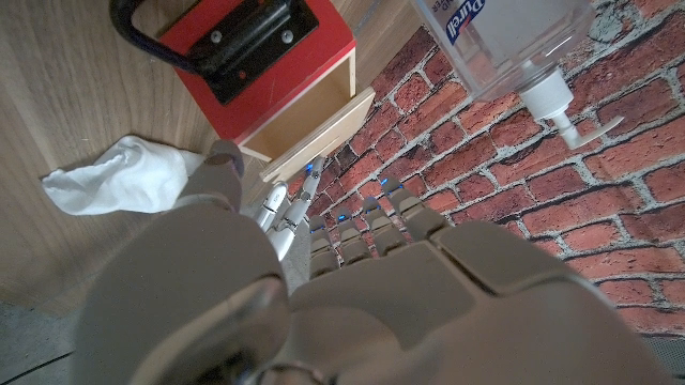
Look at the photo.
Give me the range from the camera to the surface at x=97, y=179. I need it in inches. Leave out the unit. 9.0
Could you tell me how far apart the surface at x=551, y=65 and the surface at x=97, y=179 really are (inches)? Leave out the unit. 16.8
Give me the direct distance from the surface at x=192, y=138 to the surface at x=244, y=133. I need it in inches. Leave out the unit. 7.4
